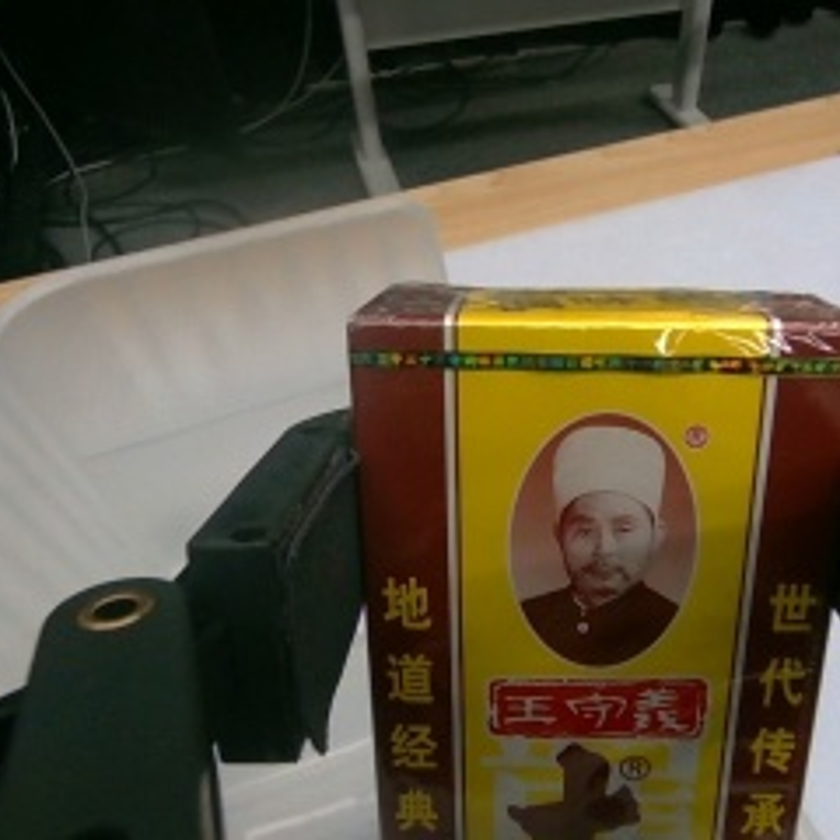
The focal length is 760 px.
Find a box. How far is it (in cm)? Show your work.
Location: (607, 432)
Opposite edges: (364, 559), (829, 568)
Size in the image = sqrt((829 - 364)**2 + (568 - 559)**2) = 465 px
Real size ~ 5.5 cm
Distance from the camera = focal length * real size / size in the image = 760 * 5.5 / 465 = 9.0 cm
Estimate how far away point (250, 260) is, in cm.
22.1
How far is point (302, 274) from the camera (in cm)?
23.0
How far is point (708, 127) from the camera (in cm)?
47.5
